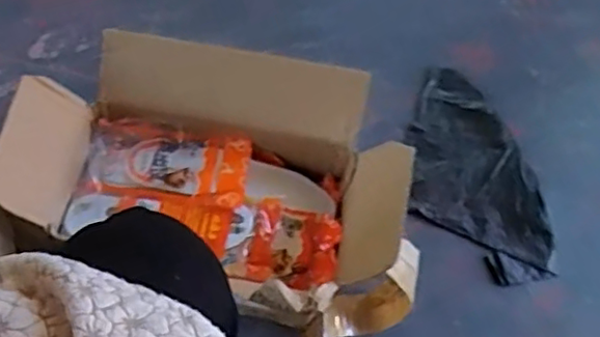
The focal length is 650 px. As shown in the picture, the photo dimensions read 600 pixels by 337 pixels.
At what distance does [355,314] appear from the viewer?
0.79m

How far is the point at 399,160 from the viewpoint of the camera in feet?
1.99

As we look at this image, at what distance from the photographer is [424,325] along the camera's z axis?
2.613ft

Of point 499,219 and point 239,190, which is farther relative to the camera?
point 499,219

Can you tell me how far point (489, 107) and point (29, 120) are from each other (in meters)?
0.60

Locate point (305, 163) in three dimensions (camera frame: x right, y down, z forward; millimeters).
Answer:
(6, -6, 723)

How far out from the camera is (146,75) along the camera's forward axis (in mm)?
661

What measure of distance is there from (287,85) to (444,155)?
312 mm

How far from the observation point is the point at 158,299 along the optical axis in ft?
0.97

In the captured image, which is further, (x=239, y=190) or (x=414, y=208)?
(x=414, y=208)

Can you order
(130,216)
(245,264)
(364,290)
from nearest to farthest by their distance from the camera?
(130,216)
(245,264)
(364,290)

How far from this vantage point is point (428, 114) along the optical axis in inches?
36.10

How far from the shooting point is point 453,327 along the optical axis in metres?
0.79

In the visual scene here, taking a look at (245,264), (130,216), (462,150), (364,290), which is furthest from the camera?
(462,150)

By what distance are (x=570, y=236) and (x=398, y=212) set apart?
1.255 ft

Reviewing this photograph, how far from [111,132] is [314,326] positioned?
31.4 cm

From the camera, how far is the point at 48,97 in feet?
2.12

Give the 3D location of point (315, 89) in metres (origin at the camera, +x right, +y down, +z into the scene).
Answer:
(0.015, -0.080, 0.669)

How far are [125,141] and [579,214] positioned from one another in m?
0.59

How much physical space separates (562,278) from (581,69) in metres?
0.32

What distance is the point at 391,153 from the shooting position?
2.051 ft

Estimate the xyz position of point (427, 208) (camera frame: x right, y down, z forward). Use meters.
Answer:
(0.162, 0.052, 0.848)

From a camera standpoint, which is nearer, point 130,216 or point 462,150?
point 130,216
